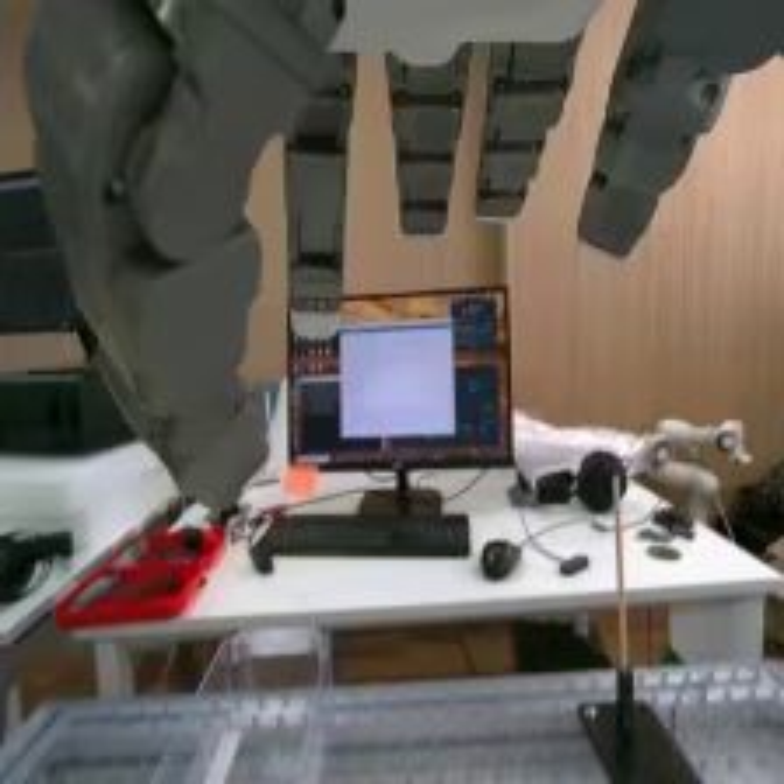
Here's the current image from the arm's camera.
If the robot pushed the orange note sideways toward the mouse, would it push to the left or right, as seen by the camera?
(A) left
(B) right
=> (B) right
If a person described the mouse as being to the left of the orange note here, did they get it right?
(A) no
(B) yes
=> (A) no
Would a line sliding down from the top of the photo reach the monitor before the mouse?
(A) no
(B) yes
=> (B) yes
